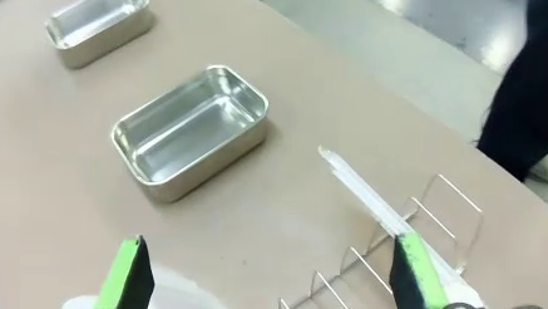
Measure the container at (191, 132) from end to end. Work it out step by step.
Real span ≈ 19.5 cm
Edge pixels: (131, 170), (259, 93)
Span in pixels = sqrt((259 - 131)^2 + (170 - 93)^2) = 149 px
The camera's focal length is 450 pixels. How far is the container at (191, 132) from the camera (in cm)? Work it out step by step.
Depth = focal length * real span / span in pixels = 450 * 19.5 / 149 = 58.9 cm
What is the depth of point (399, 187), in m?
0.504
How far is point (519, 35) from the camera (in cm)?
191.4
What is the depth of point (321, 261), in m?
0.461
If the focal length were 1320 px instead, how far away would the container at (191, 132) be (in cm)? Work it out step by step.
Depth = focal length * real span / span in pixels = 1320 * 19.5 / 149 = 172.8 cm
